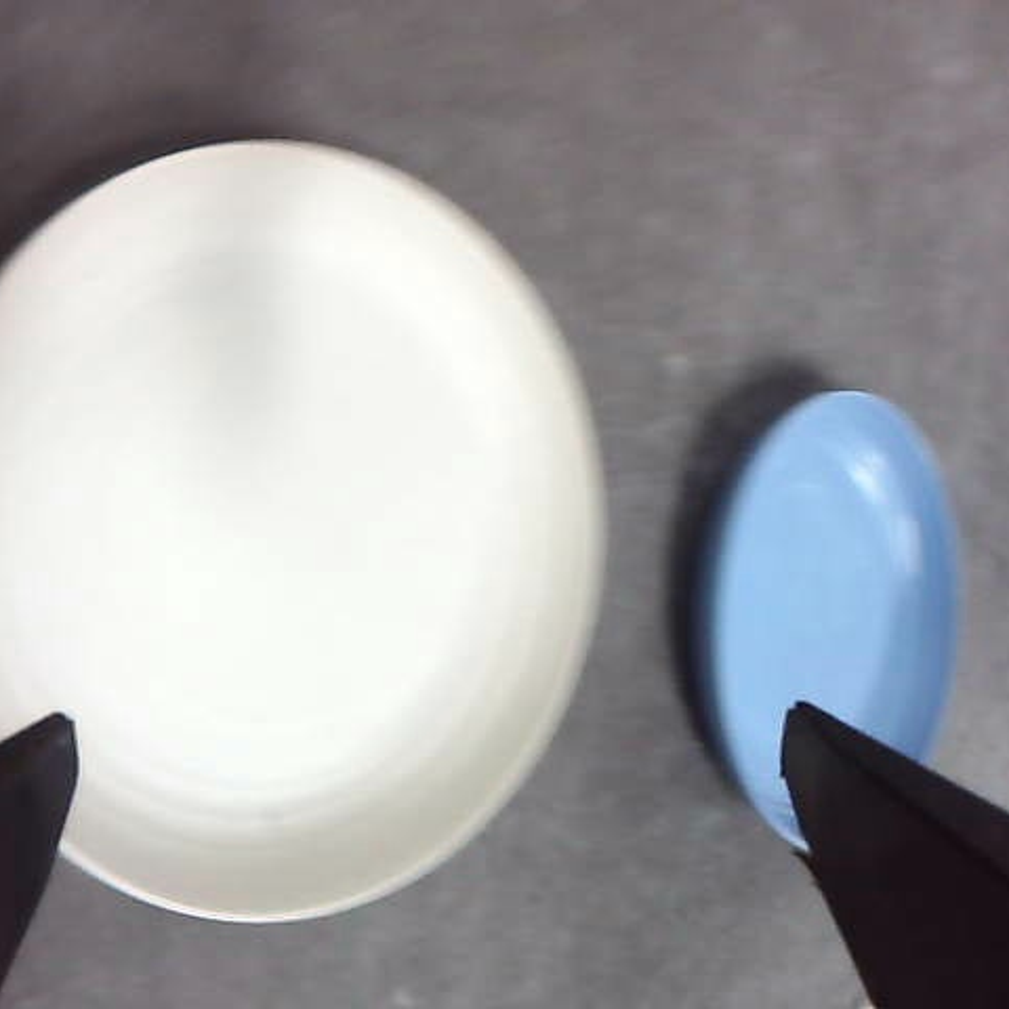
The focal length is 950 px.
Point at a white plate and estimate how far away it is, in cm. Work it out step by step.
Pixel: (257, 513)
Edges: (258, 141), (258, 919)
Size in pixels = 919 - 141 = 778 px
True size ~ 20.2 cm
Distance from the camera = focal length * true size / size in pixels = 950 * 20.2 / 778 = 24.7 cm
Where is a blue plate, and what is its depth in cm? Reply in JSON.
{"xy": [831, 608], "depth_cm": 44.0}
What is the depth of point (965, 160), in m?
0.545
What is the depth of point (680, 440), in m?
0.384
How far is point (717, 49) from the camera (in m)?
0.403
